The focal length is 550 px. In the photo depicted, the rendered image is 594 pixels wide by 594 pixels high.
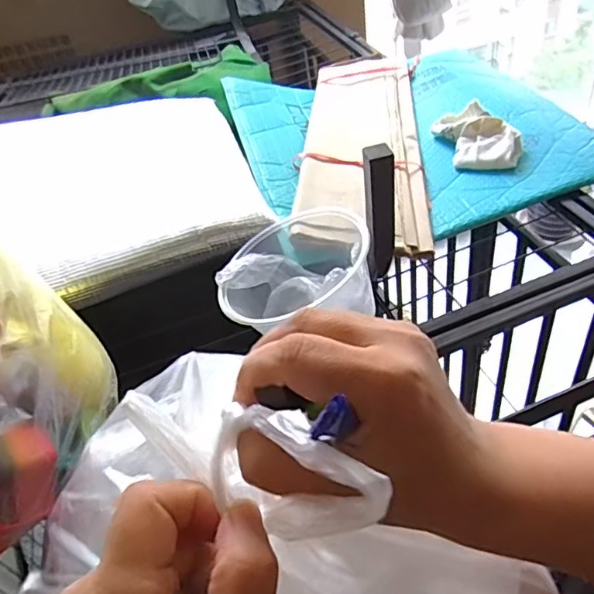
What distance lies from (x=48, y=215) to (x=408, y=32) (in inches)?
49.68

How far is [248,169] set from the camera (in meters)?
0.672

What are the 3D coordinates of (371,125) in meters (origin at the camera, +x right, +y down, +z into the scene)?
(0.105, -0.242, 0.759)

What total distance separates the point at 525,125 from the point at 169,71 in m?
0.569

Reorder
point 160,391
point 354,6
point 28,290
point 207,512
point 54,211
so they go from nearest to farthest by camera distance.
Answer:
1. point 207,512
2. point 160,391
3. point 28,290
4. point 54,211
5. point 354,6

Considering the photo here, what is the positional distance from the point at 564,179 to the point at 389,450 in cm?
53.9

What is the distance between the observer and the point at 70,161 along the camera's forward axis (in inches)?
29.12

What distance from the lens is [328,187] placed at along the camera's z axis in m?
0.630

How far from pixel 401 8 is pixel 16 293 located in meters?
1.382

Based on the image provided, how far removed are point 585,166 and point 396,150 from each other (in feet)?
0.763

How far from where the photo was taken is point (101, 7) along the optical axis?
127.7 cm

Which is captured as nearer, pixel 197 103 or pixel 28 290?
pixel 28 290

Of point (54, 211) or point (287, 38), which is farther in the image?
point (287, 38)

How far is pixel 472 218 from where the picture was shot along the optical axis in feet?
1.981

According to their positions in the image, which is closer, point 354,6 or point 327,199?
point 327,199

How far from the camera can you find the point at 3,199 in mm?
682

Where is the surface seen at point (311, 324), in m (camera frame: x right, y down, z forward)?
(0.006, 0.011, 0.221)

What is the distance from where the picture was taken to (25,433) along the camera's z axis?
1.344 feet

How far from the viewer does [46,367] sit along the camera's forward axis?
414 millimetres

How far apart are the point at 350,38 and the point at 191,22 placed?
37.5 centimetres

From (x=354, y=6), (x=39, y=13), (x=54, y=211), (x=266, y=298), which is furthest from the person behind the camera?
(x=354, y=6)

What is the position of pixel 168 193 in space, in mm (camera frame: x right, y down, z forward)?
(-157, -128, 678)

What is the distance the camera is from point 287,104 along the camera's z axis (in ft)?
2.803
